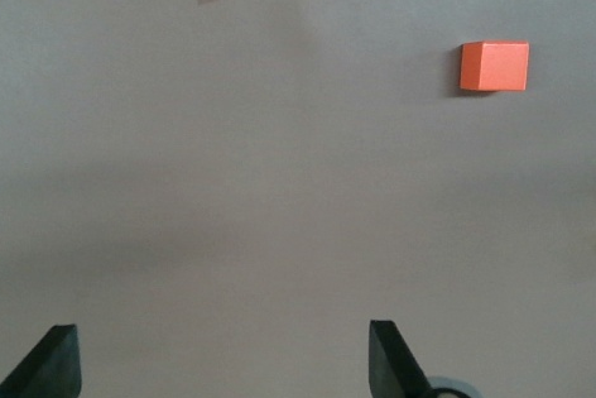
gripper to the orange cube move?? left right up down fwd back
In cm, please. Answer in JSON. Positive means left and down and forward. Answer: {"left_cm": -24.9, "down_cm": -11.6, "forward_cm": 34.1}
